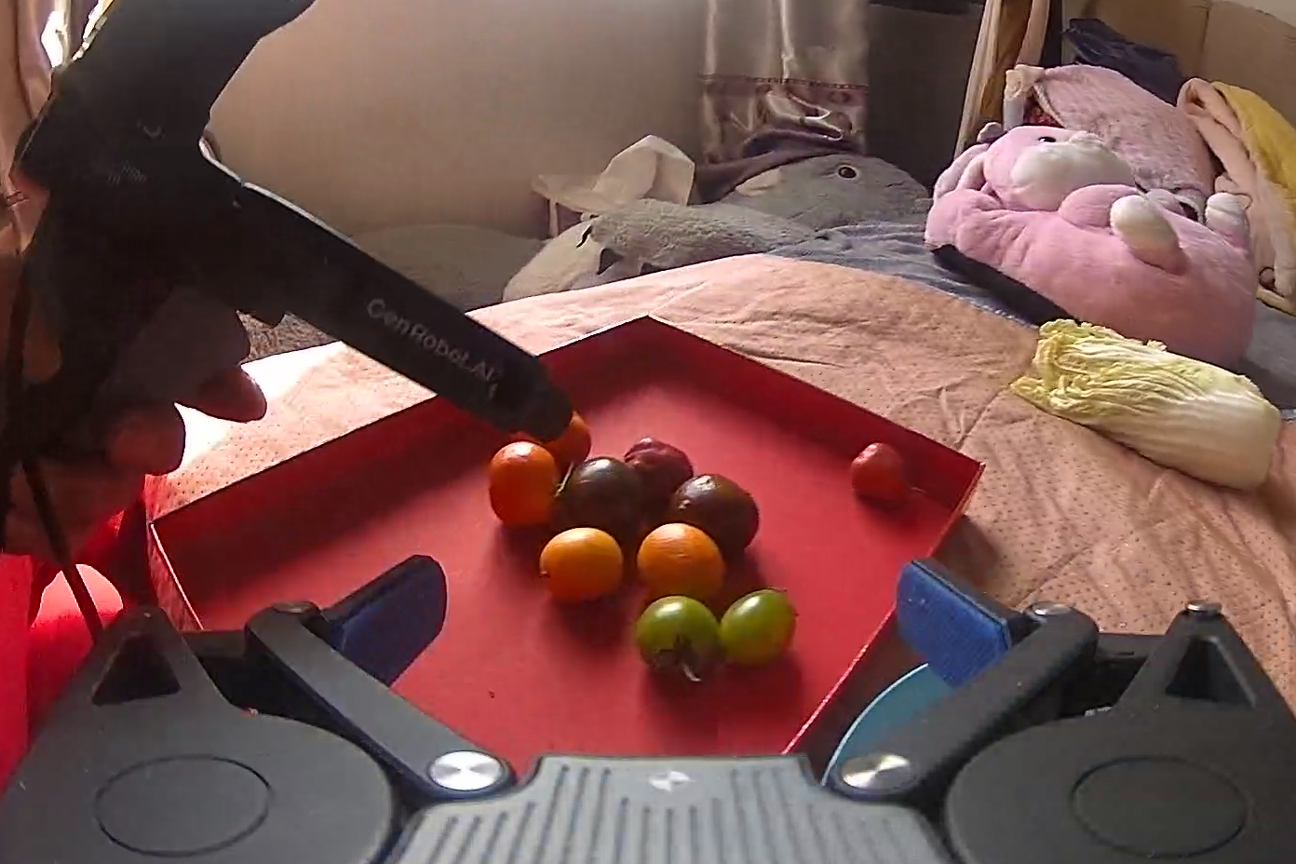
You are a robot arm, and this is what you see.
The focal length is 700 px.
(1) Where in 3D space is the napa cabbage, relative to the camera? Use the camera axes x forward, y left, z up and give the answer in centimeters.
Solution: (39.7, -32.7, 0.0)
